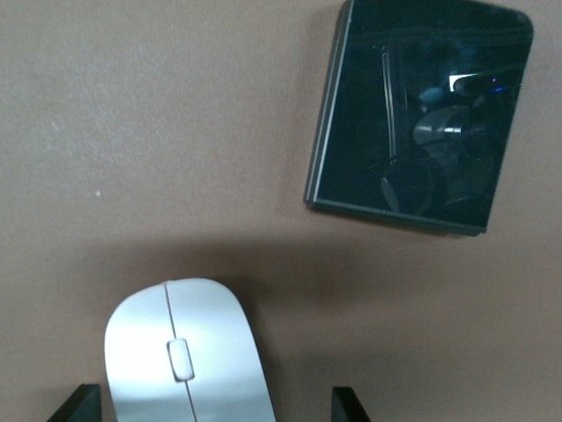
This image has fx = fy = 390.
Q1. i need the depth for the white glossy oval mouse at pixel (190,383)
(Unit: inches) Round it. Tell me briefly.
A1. The white glossy oval mouse at pixel (190,383) is at a depth of 6 inches.

